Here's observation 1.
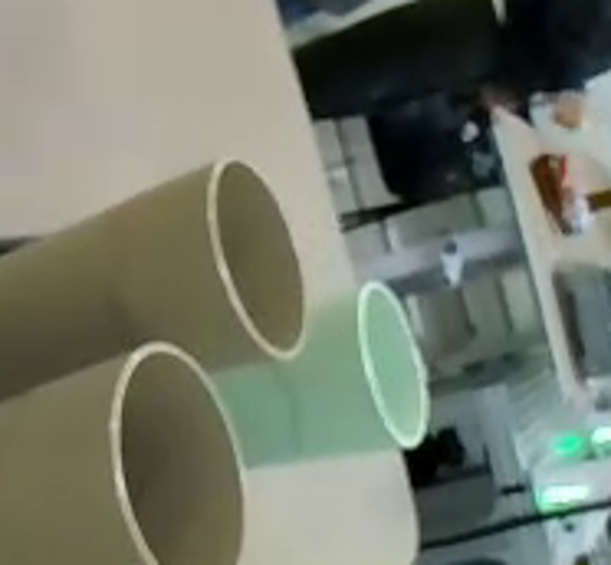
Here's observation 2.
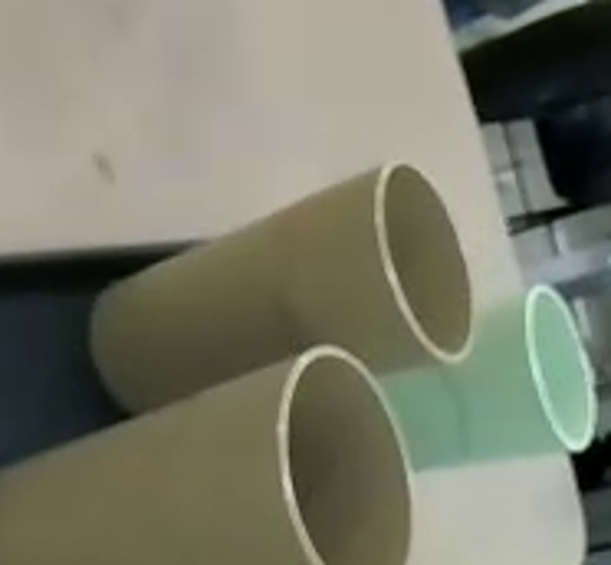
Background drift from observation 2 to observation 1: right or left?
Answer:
left
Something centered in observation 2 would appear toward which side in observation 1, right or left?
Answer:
left
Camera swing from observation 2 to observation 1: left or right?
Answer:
right
